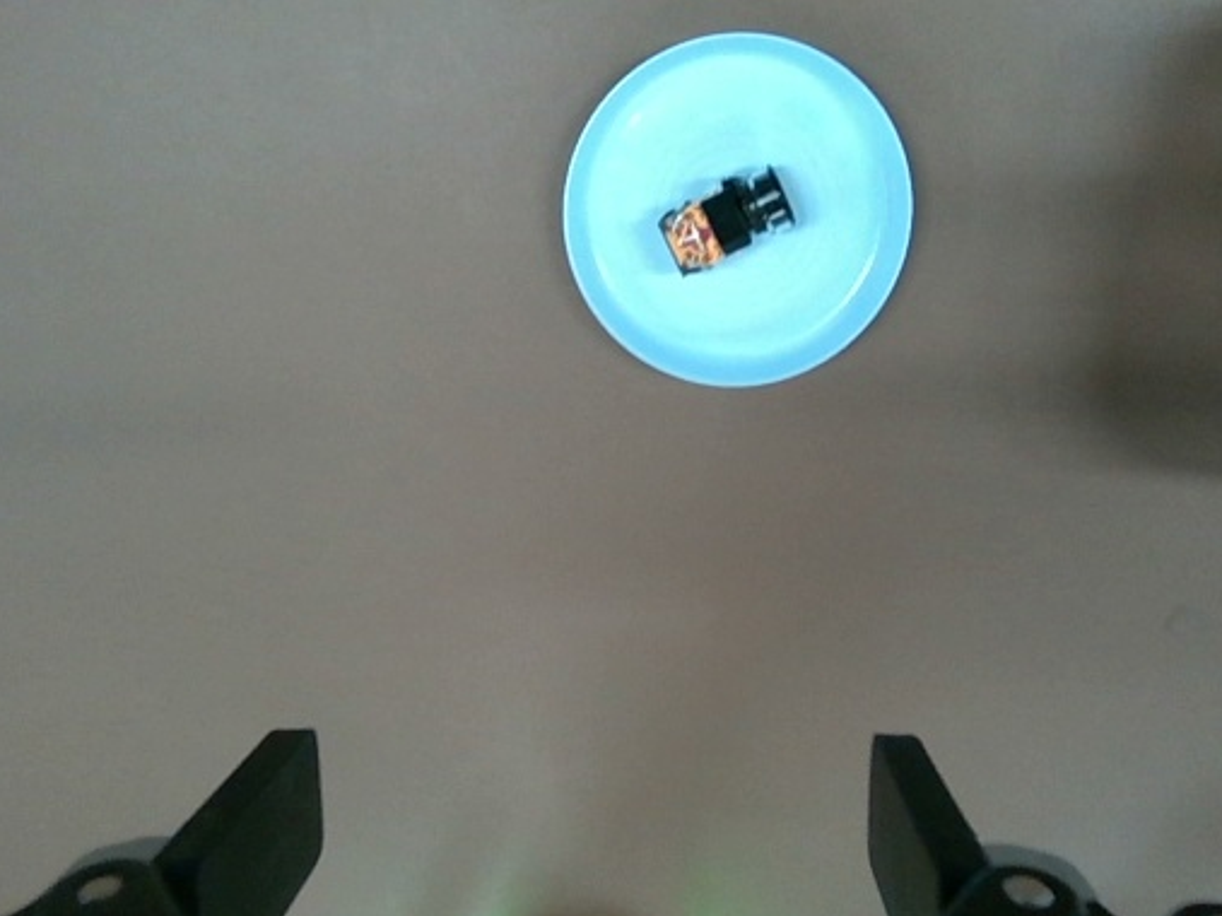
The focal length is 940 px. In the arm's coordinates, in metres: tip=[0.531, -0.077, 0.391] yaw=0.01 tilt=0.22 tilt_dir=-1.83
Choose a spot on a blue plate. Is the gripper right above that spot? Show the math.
Blue plate: at (733, 102)
Spot straight below the gripper: (673, 343)
Gap right in the picture ≈ 0.033 m
Gap up in the picture ≈ 0.129 m
Picture right, in the arm's axes = (cos(yaw), sin(yaw)) = (cos(0.01), sin(0.01)) = (1.000, 0.010)
Picture up, in the arm's axes = (-sin(yaw), cos(yaw)) = (-0.010, 1.000)
Move = gap right · picture right + gap up · picture up = 0.033 · (1.000, 0.010) + 0.129 · (-0.010, 1.000) = (0.032, 0.129) m
Goal = tip + move = (0.531, -0.077) + (0.032, 0.129) = (0.563, 0.052) m
Distance to move = √(0.032² + 0.129²) = 0.133 m
Lined up (within 0.02 m)? 0.133 ≥ 0.02, so no
